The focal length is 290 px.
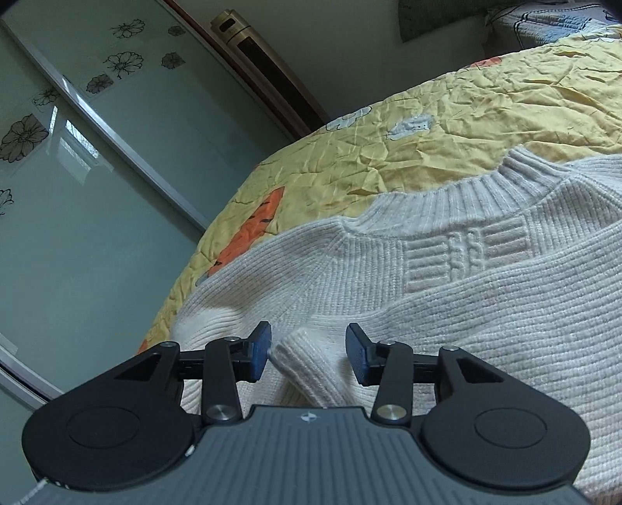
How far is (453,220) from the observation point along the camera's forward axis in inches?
7.29

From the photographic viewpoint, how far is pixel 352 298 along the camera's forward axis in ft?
0.667

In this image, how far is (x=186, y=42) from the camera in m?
0.968

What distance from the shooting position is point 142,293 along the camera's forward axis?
0.739 metres

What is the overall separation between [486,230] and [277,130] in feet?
4.485

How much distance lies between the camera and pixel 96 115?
0.634 metres

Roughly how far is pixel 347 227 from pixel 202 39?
1.417m

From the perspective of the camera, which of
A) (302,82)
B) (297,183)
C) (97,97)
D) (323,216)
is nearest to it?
(323,216)

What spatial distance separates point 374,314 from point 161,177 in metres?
0.848

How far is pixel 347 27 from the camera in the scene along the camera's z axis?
2.989 feet

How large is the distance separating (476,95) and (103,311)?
0.919 metres

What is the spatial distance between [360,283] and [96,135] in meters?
0.927

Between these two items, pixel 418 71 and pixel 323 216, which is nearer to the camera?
pixel 323 216

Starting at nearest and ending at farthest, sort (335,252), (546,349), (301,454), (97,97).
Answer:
(301,454)
(546,349)
(335,252)
(97,97)

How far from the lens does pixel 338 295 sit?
0.213 meters

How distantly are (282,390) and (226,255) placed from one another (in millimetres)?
282

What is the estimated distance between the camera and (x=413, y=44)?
889 millimetres

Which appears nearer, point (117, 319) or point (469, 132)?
point (469, 132)

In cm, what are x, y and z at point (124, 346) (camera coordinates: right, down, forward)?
(-50.1, 23.9, 66.0)

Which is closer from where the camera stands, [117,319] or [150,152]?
[117,319]

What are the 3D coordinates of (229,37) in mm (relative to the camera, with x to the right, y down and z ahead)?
(-309, -890, 878)

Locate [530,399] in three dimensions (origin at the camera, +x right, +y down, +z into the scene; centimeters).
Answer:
(5.6, 3.5, 4.9)

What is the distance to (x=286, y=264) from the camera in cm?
27.2
